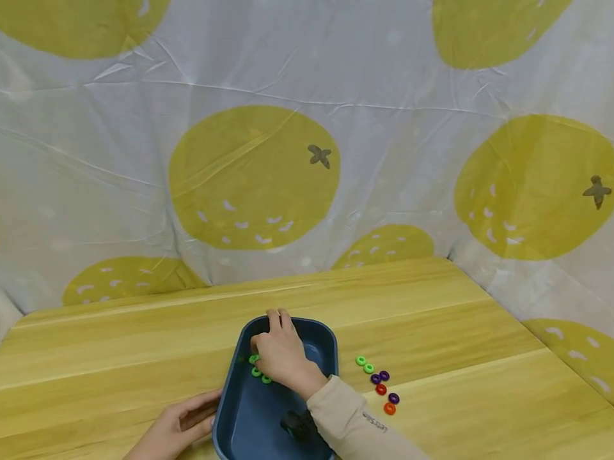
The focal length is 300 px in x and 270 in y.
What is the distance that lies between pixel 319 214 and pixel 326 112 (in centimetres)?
22.7

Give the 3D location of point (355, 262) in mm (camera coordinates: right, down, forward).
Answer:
(124, 91, 776)

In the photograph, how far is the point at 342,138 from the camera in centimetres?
56.5

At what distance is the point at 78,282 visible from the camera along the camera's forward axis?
576 millimetres

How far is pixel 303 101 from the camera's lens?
1.626 ft

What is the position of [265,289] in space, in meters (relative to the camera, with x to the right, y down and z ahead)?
(-0.097, 0.153, 0.700)

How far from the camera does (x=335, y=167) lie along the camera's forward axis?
0.597m

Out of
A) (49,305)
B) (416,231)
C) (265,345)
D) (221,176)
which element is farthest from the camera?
(416,231)

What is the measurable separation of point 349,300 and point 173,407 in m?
0.413

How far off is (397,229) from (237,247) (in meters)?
0.393

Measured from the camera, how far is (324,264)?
2.472 feet

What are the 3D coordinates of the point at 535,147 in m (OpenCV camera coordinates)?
(0.445, -0.179, 0.612)

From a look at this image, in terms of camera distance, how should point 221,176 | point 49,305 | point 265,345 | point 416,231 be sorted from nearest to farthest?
point 265,345
point 221,176
point 49,305
point 416,231

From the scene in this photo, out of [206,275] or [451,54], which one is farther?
[206,275]

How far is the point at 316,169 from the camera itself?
1.914ft

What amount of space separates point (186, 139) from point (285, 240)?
309mm

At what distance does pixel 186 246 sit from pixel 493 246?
2.278 ft

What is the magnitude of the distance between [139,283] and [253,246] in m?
0.251

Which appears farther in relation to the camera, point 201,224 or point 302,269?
point 302,269

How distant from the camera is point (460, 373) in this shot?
0.558 metres

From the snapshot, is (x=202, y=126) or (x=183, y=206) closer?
(x=202, y=126)

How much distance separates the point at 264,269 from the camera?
70.1 cm

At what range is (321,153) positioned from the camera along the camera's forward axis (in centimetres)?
56.9
